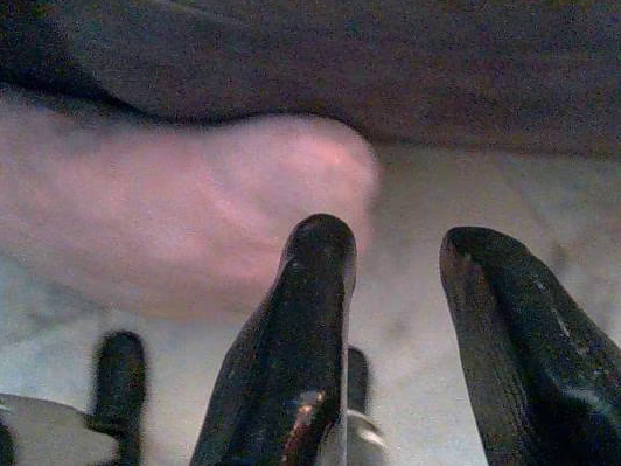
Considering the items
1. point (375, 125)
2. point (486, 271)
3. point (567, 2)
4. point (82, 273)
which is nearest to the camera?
point (486, 271)

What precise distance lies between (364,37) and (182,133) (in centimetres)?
16.0

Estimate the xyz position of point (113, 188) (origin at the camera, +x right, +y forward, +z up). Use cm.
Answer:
(-14.0, 34.4, 3.2)

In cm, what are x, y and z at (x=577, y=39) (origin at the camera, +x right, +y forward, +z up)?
(13.4, 22.6, 9.7)

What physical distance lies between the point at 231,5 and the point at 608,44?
19.0cm

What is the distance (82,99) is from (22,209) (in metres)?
0.095

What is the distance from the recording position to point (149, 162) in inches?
13.26

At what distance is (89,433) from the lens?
524 millimetres

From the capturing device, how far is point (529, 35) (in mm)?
227

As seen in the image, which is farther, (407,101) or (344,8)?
(407,101)

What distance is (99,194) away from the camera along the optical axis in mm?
348

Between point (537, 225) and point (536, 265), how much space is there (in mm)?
605

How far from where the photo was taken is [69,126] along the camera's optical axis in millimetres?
364

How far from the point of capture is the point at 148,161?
1.107ft

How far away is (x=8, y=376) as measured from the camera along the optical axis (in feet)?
2.170

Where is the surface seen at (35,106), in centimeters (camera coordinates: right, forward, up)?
(-21.1, 37.0, 9.7)

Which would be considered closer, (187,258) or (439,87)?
(439,87)

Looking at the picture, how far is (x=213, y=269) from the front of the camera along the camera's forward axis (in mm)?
375

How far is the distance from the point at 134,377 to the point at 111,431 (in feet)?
0.235

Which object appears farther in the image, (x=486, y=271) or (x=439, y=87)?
(x=439, y=87)

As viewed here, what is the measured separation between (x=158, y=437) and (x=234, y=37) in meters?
0.551

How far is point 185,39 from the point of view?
0.253 metres

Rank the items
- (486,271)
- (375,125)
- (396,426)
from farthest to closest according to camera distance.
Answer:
(396,426) > (375,125) > (486,271)
